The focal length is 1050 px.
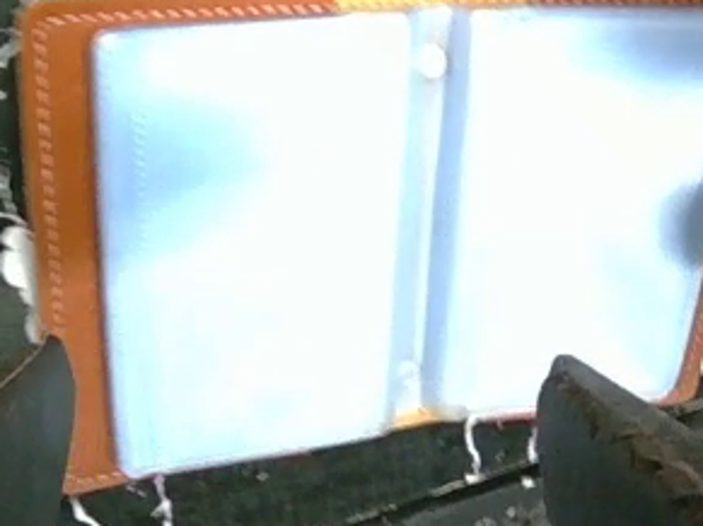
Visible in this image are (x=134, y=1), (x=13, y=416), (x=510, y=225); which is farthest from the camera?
(x=510, y=225)

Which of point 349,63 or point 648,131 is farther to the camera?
point 648,131

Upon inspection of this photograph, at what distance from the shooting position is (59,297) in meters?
0.202

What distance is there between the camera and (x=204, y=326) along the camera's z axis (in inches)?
8.45

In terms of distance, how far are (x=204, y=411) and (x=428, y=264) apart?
5.7 cm

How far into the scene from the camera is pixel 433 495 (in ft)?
0.886

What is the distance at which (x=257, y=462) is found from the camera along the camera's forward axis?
9.47 inches

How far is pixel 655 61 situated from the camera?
22.1 cm

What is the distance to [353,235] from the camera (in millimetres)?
216

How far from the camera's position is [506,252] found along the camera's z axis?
0.755 ft

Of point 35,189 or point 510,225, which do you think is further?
point 510,225

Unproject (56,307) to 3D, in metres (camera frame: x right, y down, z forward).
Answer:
(-0.058, 0.009, 0.202)

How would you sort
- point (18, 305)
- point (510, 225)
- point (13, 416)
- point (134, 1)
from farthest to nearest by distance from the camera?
point (510, 225)
point (18, 305)
point (134, 1)
point (13, 416)

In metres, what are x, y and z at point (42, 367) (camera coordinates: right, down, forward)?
(-0.041, 0.014, 0.137)

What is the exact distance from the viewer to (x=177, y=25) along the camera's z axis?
186mm

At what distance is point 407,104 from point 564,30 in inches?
1.40

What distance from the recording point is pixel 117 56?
185mm

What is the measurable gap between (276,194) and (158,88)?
32 millimetres

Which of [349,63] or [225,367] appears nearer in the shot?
[349,63]

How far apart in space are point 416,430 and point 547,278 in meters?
0.050

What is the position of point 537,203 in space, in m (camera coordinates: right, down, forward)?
(0.040, -0.013, 0.227)

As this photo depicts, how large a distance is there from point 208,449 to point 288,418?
0.019 m

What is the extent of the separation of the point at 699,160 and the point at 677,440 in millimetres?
141
